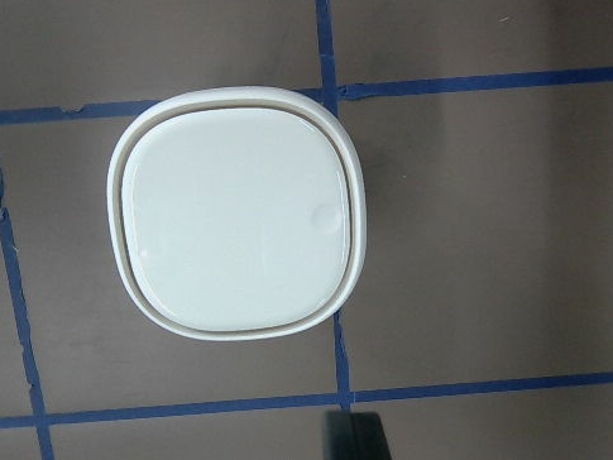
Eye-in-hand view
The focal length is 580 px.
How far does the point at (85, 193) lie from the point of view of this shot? 17.0 inches
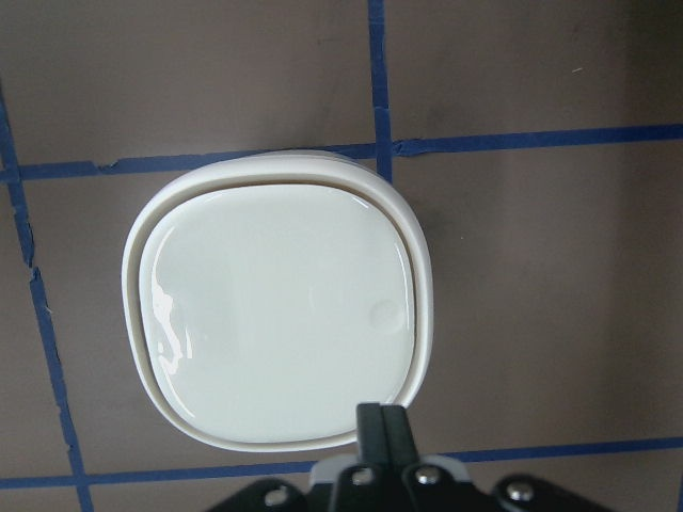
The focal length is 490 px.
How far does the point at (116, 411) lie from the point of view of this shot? 14.7 inches
